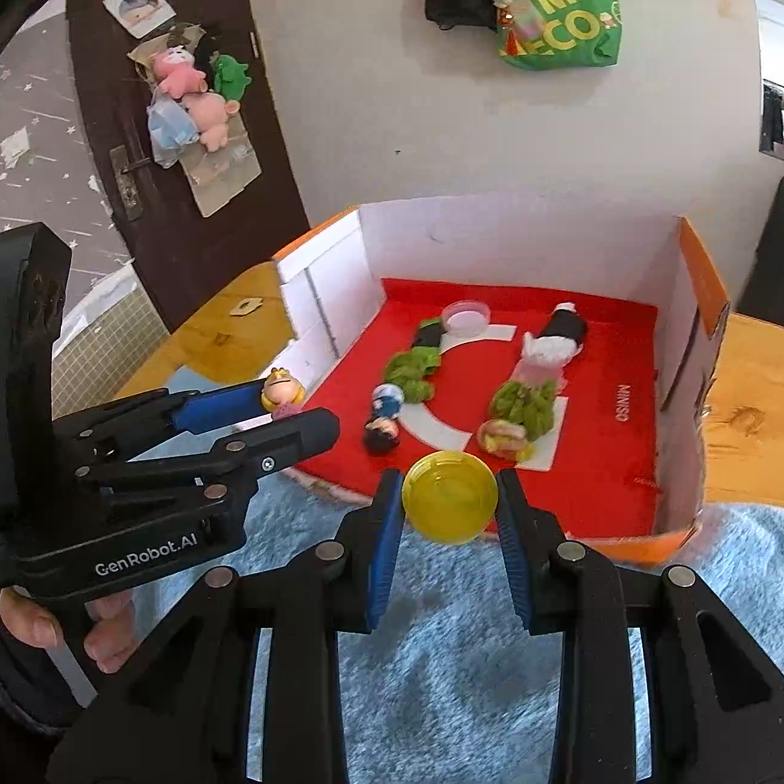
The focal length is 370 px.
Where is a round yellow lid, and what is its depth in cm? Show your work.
Pixel: (450, 499)
Edges: (442, 544), (456, 451)
Apparent span = sqrt((456 - 442)**2 + (544 - 451)**2) = 94 px
True span ~ 2.8 cm
Distance from the camera = focal length * true span / apparent span = 370 * 2.8 / 94 = 11.0 cm
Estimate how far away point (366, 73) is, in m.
0.840
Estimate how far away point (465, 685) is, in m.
0.125
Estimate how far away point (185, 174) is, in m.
0.794
